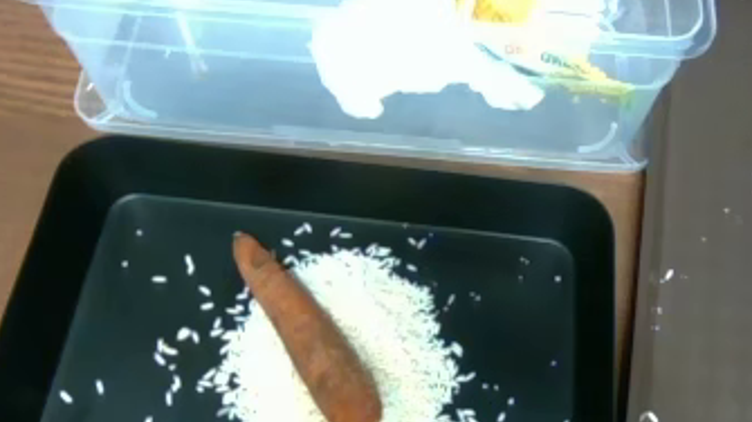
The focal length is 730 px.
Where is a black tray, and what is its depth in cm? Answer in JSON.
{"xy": [151, 205], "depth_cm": 38.6}
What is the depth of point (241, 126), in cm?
41.4
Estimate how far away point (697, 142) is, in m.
0.43
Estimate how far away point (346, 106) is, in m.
0.39
